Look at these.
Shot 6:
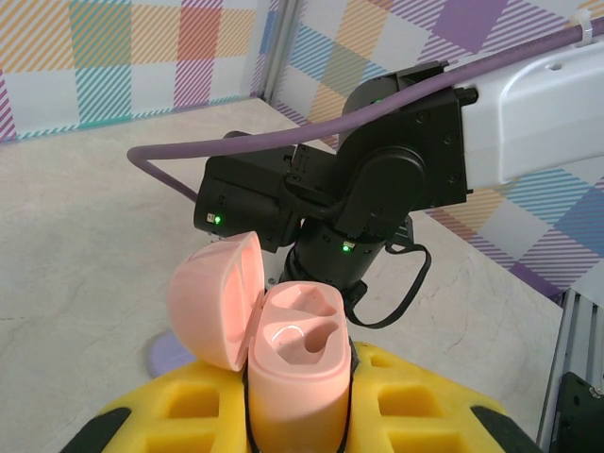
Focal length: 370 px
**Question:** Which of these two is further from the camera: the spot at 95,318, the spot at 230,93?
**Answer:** the spot at 230,93

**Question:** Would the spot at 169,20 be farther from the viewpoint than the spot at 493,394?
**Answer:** yes

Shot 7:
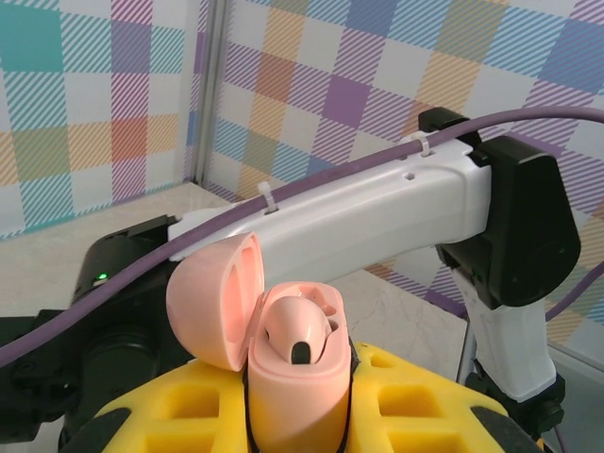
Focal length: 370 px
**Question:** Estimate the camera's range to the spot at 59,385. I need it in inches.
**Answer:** roughly 8.0 in

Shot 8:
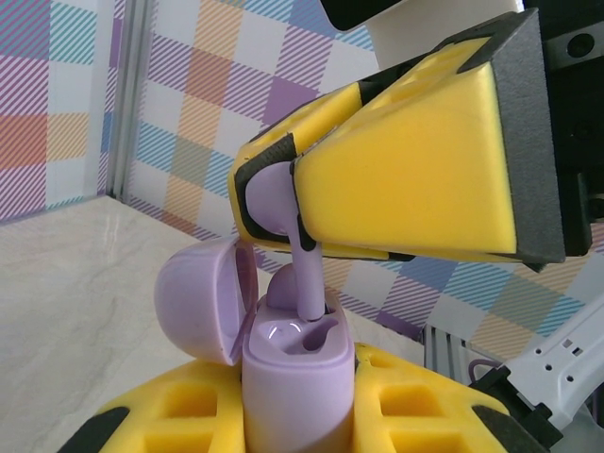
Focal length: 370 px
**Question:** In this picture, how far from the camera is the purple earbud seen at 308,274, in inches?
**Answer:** roughly 2.9 in

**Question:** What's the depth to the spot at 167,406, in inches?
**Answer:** roughly 2.5 in

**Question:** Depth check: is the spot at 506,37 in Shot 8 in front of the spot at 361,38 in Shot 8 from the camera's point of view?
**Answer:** yes

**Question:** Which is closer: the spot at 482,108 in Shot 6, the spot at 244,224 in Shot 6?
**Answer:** the spot at 482,108 in Shot 6

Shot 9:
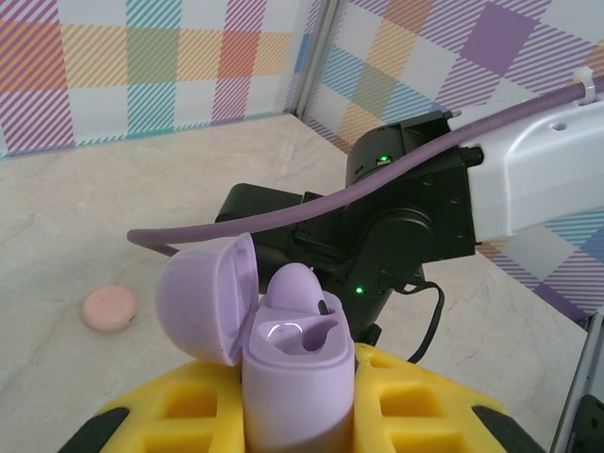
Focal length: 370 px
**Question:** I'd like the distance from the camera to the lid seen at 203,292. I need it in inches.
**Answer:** roughly 2.4 in

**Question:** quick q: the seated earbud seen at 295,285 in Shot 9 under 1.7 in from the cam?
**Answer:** no

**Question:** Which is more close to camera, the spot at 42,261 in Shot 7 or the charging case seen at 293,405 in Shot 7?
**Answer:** the charging case seen at 293,405 in Shot 7

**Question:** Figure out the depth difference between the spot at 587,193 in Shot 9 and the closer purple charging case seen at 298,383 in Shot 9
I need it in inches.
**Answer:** roughly 4.6 in

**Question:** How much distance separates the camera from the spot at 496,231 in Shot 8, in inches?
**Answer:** roughly 2.6 in

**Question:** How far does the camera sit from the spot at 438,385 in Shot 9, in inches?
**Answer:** roughly 2.6 in

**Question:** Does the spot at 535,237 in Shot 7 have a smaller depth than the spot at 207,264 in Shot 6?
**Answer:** no

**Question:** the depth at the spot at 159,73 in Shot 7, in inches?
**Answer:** roughly 30.2 in

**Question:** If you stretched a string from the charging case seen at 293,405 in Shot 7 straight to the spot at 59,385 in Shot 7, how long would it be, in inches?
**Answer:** roughly 7.8 in

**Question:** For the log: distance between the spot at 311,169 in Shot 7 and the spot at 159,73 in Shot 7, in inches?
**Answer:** roughly 15.0 in

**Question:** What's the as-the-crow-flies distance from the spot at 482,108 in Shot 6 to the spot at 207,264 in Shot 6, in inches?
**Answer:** roughly 6.0 in

